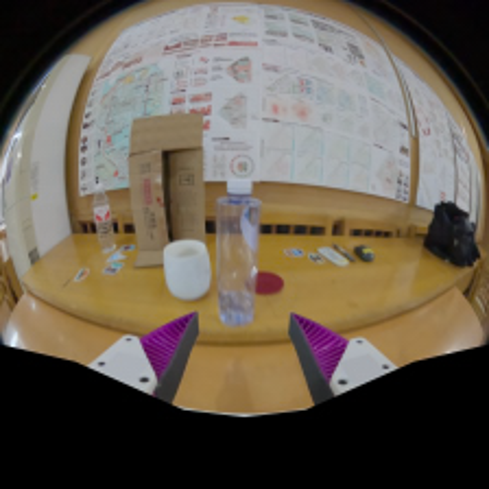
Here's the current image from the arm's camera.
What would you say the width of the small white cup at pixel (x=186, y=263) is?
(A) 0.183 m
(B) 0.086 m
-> B
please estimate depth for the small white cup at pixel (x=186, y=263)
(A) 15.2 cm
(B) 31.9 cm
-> B
